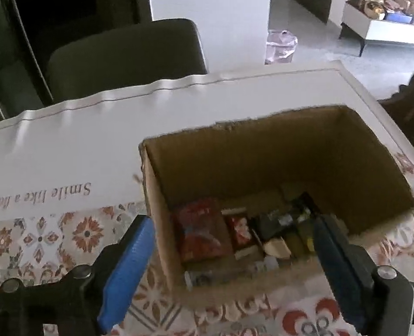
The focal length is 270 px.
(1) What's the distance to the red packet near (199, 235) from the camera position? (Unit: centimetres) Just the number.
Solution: 31.7
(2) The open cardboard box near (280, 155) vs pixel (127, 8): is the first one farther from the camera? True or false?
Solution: false
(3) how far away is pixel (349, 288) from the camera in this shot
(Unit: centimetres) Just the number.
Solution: 7.3
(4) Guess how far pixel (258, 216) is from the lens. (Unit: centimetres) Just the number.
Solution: 33.6
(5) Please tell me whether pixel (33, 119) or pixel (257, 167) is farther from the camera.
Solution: pixel (33, 119)
